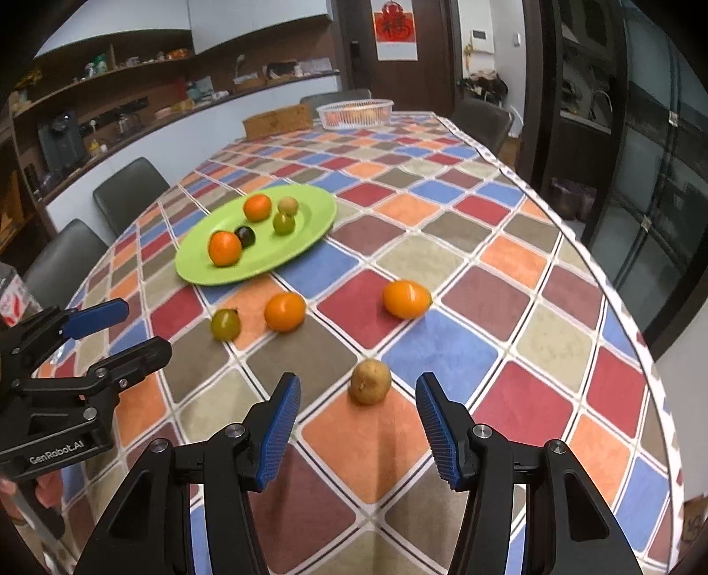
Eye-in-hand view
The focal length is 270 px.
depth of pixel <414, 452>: 146 millimetres
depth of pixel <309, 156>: 552 millimetres
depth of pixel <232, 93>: 1519 millimetres
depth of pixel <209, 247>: 263 millimetres
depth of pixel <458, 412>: 88 millimetres
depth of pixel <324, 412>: 170 millimetres
